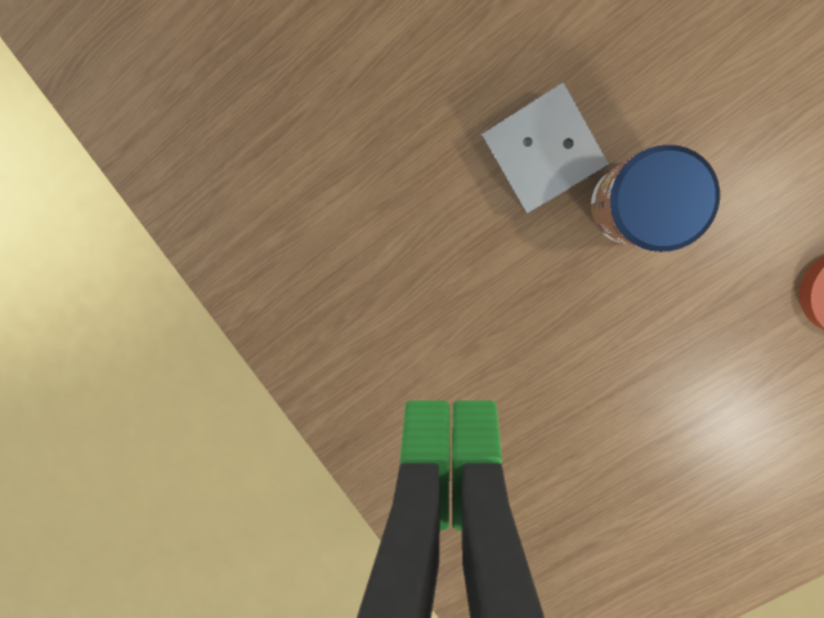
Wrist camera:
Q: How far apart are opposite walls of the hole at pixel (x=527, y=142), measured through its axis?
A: 7mm.
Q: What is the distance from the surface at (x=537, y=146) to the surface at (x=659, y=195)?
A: 113mm.
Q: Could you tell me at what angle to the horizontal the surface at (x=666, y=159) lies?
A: 0 degrees.
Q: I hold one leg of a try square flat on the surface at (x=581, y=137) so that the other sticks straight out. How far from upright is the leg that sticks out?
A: 1 degree.
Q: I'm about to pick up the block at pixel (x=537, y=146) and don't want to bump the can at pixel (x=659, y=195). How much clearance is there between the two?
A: 5mm.
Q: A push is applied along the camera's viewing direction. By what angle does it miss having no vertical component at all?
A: 74 degrees.
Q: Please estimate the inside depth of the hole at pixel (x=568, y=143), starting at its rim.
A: 13mm.
